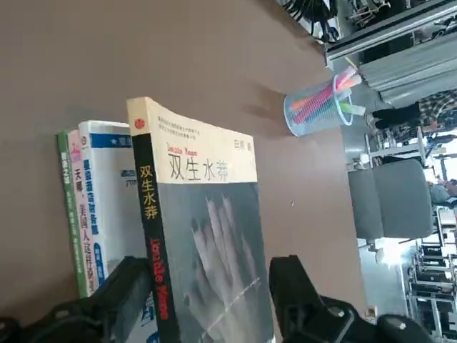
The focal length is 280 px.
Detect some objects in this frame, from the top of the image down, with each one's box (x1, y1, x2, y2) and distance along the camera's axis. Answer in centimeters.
1. blue mesh pen holder: [283, 75, 353, 136], 47.1 cm
2. white and blue book: [79, 121, 159, 343], 18.1 cm
3. pink book: [68, 129, 98, 296], 18.9 cm
4. green book: [57, 131, 88, 298], 19.6 cm
5. gray office chair: [348, 160, 433, 240], 155.7 cm

